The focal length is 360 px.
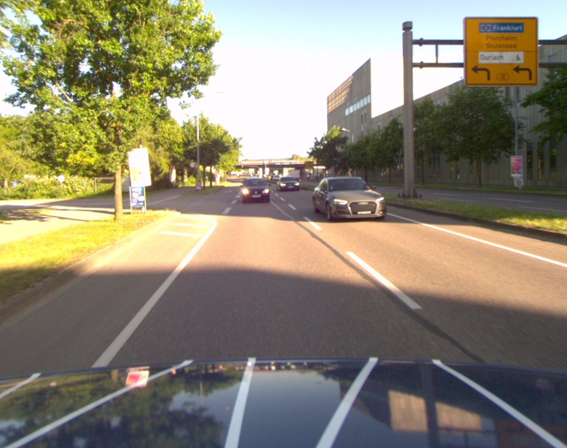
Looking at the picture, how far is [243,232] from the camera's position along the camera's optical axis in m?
10.8

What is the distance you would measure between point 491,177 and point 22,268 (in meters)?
46.9

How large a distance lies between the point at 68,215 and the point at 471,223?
16.2 m

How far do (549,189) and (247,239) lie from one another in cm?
3146

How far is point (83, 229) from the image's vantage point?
446 inches

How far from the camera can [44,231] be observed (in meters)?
11.3

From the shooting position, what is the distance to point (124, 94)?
1192 cm

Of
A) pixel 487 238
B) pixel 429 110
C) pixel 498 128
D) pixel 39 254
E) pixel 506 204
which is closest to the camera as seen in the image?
pixel 39 254

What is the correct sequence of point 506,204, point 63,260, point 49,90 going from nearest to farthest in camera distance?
1. point 63,260
2. point 49,90
3. point 506,204

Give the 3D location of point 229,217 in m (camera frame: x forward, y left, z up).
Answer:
(14.45, 2.24, 0.28)

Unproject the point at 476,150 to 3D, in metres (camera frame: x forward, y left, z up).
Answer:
(33.65, -17.24, 6.79)

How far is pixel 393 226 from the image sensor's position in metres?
11.1

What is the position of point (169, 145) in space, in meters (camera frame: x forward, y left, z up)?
(62.51, 21.08, 14.32)

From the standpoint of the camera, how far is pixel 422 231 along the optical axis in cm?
1020

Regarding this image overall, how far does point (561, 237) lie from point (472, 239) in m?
1.60

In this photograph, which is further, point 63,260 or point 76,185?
point 76,185

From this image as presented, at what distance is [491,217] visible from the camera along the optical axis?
10.9 m

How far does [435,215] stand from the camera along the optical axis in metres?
12.4

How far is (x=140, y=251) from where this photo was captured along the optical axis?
830 cm

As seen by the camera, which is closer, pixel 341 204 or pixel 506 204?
pixel 341 204

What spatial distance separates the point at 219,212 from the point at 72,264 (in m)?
10.4

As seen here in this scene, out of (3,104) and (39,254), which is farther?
(3,104)

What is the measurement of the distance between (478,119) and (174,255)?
1315 inches
